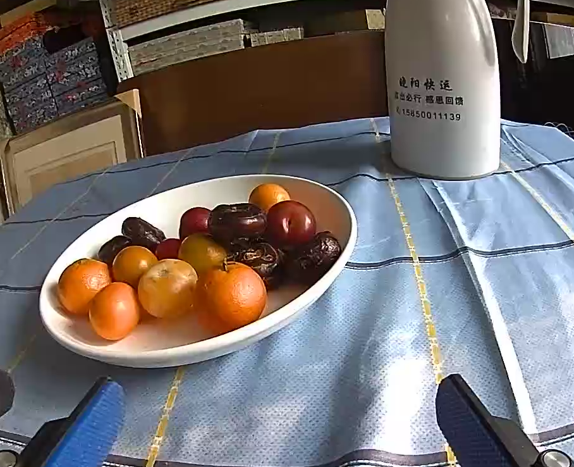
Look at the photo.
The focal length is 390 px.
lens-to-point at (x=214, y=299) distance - 22 centimetres
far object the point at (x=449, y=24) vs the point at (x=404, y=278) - The point at (x=449, y=24)
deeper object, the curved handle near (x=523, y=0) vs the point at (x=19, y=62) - The point at (x=19, y=62)
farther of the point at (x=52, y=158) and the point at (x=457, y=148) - The point at (x=52, y=158)
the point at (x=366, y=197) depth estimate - 39 centimetres
